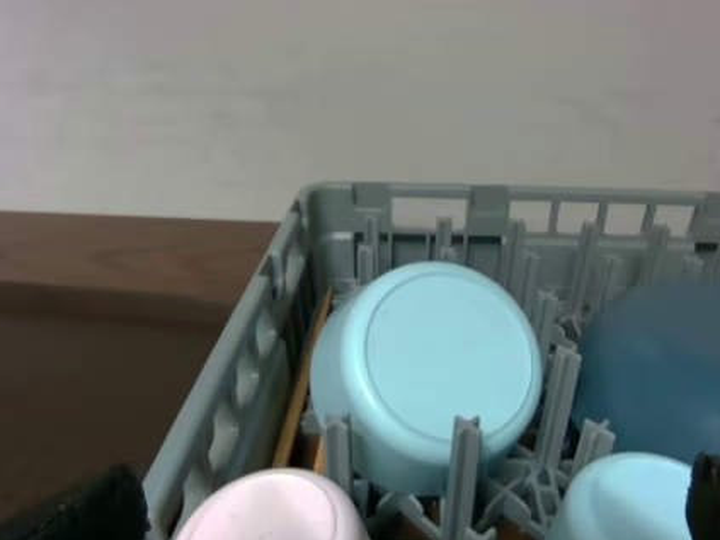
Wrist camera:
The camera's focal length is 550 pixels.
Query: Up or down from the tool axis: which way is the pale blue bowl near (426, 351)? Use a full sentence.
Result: For pointing at the pale blue bowl near (426, 351), the required vertical shift in the gripper's frame is down.
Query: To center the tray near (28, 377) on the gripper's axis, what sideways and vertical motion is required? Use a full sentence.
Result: The alignment correction needed for the tray near (28, 377) in the gripper's frame is 0.260 metres left and 0.131 metres down.
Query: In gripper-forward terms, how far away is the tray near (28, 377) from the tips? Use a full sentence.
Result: The remaining forward travel before the fingers are even with the tray near (28, 377) is 0.249 metres.
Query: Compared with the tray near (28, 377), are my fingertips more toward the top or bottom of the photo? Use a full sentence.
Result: The fingertips are nearer the bottom of the photo than the tray near (28, 377).
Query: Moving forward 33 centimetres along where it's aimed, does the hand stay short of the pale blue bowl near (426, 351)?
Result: no
